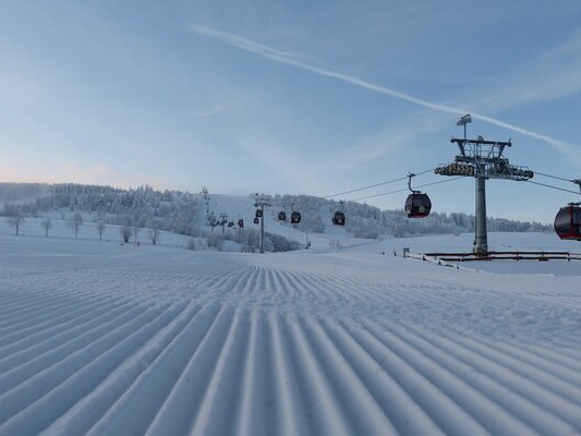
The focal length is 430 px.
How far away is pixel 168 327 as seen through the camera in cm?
626

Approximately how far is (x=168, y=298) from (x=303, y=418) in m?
6.58

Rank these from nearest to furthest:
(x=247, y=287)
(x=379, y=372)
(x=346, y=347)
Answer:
(x=379, y=372)
(x=346, y=347)
(x=247, y=287)

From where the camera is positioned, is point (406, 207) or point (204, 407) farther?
point (406, 207)

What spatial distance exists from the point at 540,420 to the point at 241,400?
230cm

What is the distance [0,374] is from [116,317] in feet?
9.15

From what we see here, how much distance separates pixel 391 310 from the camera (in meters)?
8.12

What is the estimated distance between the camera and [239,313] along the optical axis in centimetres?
757

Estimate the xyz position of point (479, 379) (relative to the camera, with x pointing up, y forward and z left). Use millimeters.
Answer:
(-1550, 4036, -1802)

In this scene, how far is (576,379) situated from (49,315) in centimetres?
736

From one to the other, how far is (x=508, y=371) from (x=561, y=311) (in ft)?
15.7

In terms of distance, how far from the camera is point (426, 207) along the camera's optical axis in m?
22.8

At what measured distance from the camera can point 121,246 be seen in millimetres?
57478

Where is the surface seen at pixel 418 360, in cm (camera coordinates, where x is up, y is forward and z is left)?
(-158, 471, -142)

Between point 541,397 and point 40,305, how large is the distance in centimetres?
815

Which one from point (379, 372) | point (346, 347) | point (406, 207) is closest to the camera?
point (379, 372)

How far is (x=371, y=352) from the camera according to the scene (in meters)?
5.08

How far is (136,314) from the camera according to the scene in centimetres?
723

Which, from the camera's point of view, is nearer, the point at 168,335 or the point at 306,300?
the point at 168,335

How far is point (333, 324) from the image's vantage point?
22.0 ft

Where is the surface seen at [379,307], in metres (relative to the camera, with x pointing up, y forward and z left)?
(-1.78, 8.37, -1.76)

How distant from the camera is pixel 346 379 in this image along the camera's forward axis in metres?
4.08

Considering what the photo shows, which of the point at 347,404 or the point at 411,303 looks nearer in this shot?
the point at 347,404
